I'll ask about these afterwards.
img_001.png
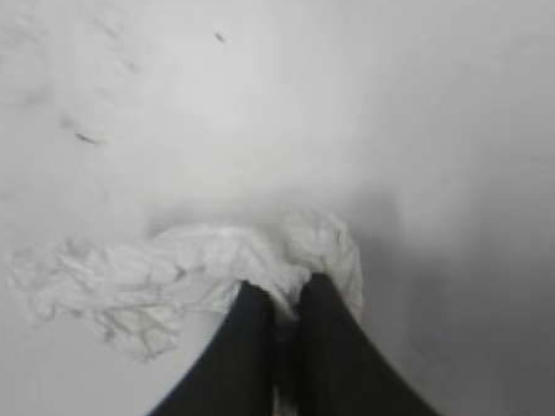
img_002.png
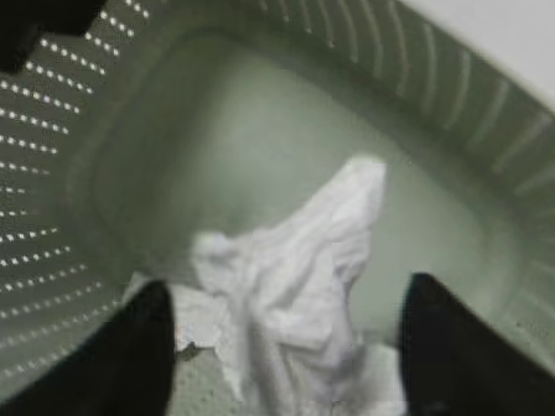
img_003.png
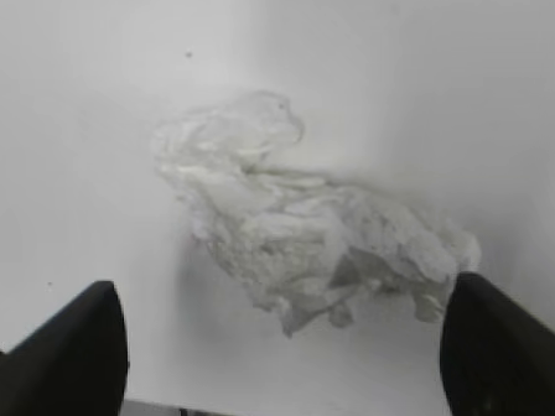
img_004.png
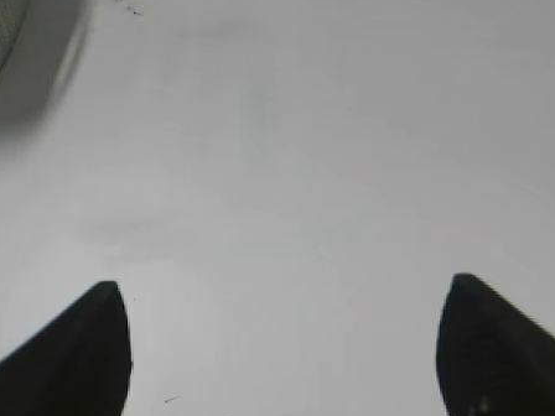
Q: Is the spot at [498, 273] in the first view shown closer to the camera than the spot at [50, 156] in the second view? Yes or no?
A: yes
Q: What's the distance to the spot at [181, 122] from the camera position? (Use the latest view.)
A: 37.2 centimeters
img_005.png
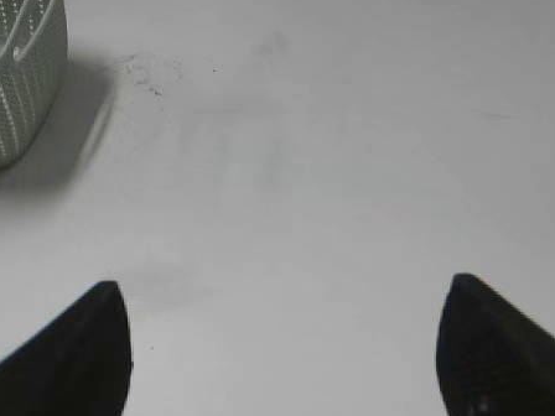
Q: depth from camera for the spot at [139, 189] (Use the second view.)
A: 32.2 centimeters
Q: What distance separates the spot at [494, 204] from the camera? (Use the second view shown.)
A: 26.4 centimeters
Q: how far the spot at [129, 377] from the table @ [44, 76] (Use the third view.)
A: 9.2 centimeters
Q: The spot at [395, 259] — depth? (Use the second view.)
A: 27.4 centimeters
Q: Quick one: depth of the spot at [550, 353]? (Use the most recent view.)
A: 8.8 centimeters
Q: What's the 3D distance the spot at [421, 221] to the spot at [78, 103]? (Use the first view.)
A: 9.9 centimeters
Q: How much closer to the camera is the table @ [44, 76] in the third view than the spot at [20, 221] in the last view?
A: 22.8 centimeters
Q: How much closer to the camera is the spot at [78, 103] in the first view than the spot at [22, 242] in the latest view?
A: 20.6 centimeters
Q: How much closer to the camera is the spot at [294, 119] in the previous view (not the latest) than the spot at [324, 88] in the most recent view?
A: 7.9 centimeters
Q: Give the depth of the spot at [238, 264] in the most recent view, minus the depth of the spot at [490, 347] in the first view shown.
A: 20.1 centimeters
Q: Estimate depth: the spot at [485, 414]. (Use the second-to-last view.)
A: 9.9 centimeters
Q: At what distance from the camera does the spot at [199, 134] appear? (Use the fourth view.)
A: 36.9 centimeters
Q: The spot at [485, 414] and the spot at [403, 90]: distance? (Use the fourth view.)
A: 30.7 centimeters
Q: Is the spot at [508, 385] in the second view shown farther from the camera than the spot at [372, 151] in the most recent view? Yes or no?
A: no
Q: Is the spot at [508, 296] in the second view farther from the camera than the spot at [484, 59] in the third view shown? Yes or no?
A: yes
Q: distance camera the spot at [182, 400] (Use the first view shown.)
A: 7.9 centimeters
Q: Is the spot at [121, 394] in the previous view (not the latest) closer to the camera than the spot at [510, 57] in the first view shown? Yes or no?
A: yes
